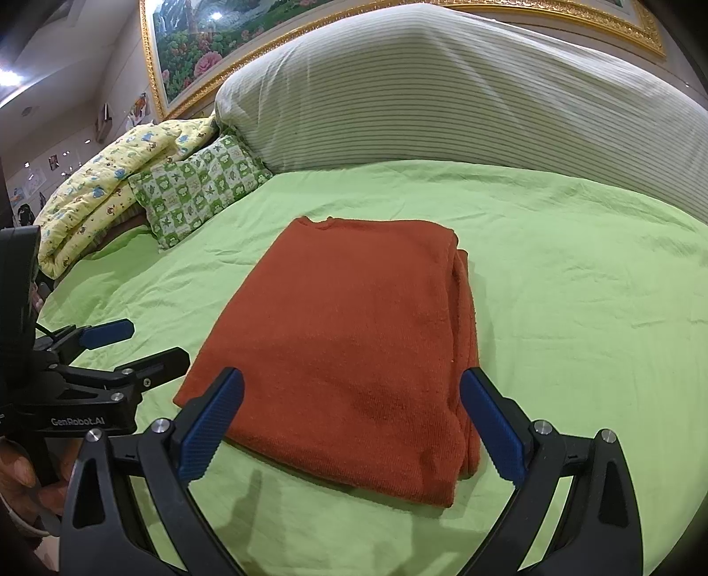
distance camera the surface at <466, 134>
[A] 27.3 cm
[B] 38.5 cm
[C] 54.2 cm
B
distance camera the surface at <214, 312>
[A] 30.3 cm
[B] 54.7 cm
A
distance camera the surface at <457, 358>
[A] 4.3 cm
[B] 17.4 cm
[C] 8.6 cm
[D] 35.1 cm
B
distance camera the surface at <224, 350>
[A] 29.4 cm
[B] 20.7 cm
B
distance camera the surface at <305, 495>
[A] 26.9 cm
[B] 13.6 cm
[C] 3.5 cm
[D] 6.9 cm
B
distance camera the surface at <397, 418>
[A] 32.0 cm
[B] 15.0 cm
B
